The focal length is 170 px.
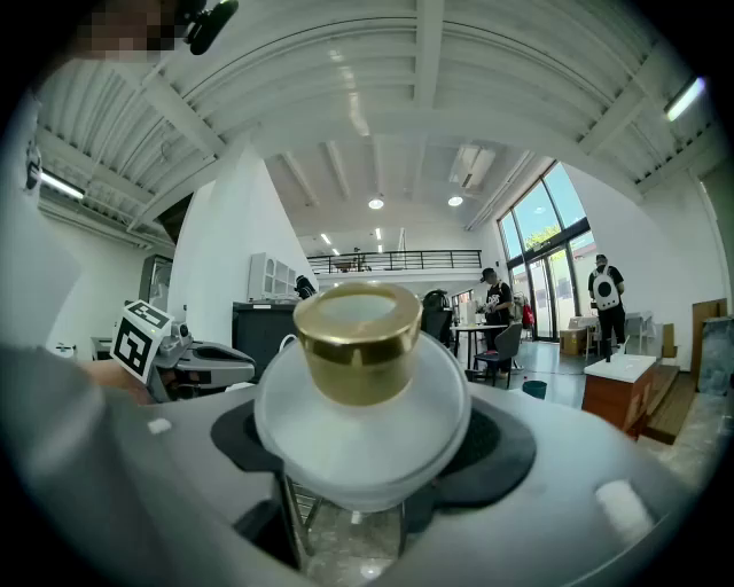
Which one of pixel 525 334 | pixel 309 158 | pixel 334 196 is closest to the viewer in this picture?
pixel 525 334

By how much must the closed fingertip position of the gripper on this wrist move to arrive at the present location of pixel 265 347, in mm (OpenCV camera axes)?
(-666, 318, 914)

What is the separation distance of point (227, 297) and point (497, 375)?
307.8 cm

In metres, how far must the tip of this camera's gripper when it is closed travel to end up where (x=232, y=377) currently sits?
0.19

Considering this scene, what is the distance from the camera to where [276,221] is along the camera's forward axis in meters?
2.90

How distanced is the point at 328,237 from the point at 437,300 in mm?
6518

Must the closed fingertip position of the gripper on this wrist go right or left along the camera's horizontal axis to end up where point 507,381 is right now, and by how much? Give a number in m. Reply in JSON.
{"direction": "right", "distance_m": 1.708}

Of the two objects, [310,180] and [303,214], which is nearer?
[310,180]

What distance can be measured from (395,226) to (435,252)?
1.89m

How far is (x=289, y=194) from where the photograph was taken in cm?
564.1

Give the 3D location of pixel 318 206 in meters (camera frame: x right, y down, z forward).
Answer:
(-1.967, -3.467, 6.432)

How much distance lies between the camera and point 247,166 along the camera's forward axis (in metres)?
1.01

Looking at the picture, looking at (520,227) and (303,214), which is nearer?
(520,227)

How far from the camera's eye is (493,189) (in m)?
4.20

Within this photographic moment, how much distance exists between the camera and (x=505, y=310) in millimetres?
2006

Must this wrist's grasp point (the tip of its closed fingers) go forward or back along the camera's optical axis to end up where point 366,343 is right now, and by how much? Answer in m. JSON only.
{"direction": "back", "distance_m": 0.051}

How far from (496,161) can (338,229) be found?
5.90 meters

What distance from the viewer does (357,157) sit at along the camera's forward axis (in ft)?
15.11

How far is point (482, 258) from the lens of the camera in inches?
241.69

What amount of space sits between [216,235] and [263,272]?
1.45 meters

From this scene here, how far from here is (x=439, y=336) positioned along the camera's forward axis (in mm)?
1497

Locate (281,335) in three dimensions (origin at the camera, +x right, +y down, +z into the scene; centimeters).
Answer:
(-56.5, 28.7, 105.8)

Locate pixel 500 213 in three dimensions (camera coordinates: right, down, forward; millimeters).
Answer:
(4606, -2705, 4749)

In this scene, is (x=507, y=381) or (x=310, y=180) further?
(x=310, y=180)

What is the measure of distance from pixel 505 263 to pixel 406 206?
4299mm

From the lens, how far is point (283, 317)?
42.88 inches

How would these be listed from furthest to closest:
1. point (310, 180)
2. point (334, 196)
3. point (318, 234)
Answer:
1. point (318, 234)
2. point (334, 196)
3. point (310, 180)
